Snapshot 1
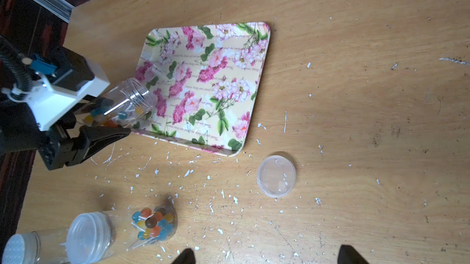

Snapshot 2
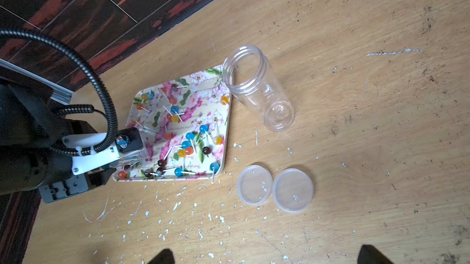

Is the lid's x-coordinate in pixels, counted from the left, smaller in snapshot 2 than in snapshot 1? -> no
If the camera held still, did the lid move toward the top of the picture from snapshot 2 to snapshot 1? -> no
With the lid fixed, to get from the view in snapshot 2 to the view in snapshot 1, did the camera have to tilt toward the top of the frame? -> yes
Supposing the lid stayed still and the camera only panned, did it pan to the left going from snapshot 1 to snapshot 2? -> yes
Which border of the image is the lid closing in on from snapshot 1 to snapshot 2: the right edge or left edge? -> right edge
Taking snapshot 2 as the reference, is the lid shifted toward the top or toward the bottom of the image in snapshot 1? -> toward the bottom
